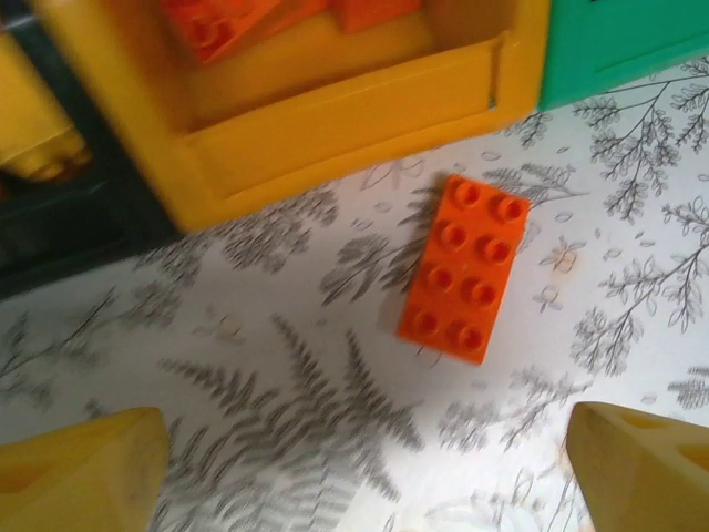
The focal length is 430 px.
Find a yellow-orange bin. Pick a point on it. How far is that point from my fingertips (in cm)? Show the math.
Where the fingertips would meet: pixel (366, 424), depth ≈ 9.4 cm
Yellow-orange bin: pixel (316, 104), depth ≈ 12.2 cm
Forward = object depth − fingertip depth = 12.2 − 9.4 = 2.8 cm
Right of the fingertips ≈ -1.4 cm
Down from the fingertips ≈ -8.0 cm
Distance = √(forward² + right² + down²) = √(2.8² + (-1.4)² + (-8.0)²) = 8.6 cm
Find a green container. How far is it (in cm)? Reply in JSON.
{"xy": [606, 43], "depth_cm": 13.2}
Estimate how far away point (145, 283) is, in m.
0.159
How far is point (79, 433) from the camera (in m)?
0.078
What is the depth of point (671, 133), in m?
0.174
